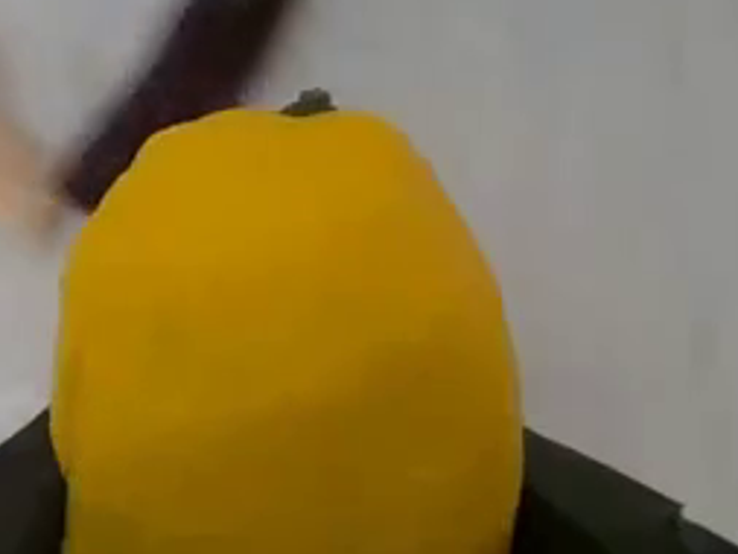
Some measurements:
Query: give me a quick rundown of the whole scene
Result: A yellow, fruit-like object with a small dark stem fills most of the view, with dark gripper parts on both sides of it. Behind it at the upper left is a blurry dark purple elongated object, with a peach-coloured blur beside it. The background is a plain pale grey surface.
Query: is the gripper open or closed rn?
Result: Open, jaws spread apart
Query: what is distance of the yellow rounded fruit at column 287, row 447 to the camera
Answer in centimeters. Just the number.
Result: 7.6
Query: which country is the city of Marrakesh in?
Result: Marrakesh is in Morocco.
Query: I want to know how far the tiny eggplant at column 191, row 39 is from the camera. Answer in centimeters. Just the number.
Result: 15.0
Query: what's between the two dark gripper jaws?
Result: A big yellow rounded object with a small dark stem is between the jaws.
